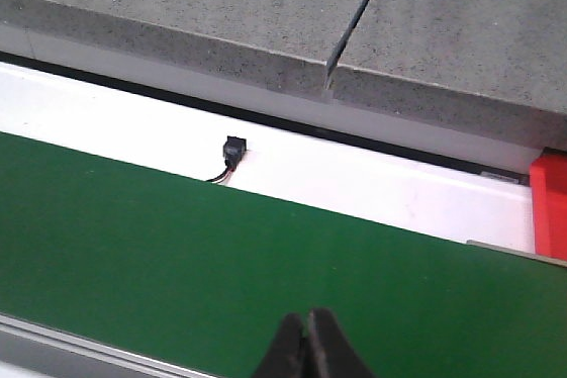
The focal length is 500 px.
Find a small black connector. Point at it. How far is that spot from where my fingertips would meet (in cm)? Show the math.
Where the fingertips would meet: at (315, 352), depth ≈ 11.7 cm
Small black connector: at (234, 149), depth ≈ 50.6 cm
Ahead = object depth - fingertip depth = 50.6 - 11.7 = 38.9 cm
Right of the fingertips ≈ -7.2 cm
Down from the fingertips ≈ -10.0 cm
Total distance = sqrt(ahead^2 + right^2 + down^2) = sqrt(38.9^2 + (-7.2)^2 + (-10.0)^2) = 40.8 cm
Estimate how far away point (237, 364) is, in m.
0.287
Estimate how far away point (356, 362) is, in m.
0.088
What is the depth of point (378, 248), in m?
0.354
